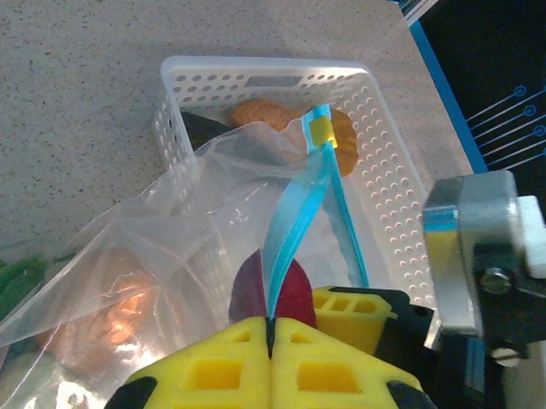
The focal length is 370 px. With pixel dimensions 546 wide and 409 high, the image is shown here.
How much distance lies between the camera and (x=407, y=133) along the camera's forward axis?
1.847ft

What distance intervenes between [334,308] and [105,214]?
0.719 ft

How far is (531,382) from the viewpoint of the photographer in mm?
102

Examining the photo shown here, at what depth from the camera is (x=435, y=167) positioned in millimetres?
572

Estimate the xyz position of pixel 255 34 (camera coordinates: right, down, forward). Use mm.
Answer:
(-23, -221, 470)

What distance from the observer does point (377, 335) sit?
149 millimetres

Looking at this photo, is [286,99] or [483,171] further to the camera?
[483,171]

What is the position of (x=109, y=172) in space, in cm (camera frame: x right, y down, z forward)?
(-14.5, -2.9, 32.0)

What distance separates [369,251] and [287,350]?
1.257ft

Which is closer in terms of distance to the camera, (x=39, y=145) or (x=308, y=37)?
(x=39, y=145)

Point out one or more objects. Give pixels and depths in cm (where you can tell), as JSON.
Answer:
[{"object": "clear zip-top bag", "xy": [181, 226]}, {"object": "light-blue zipper", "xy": [298, 208]}, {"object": "basket", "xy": [387, 188], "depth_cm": 43.4}]

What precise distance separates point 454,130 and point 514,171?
4.94 inches

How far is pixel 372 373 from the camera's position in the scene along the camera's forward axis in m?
0.07

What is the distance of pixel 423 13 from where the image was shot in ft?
2.34

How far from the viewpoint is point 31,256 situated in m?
0.27

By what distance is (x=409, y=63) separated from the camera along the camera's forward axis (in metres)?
0.64

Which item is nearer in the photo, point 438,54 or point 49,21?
point 49,21

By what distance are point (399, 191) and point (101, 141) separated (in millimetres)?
319
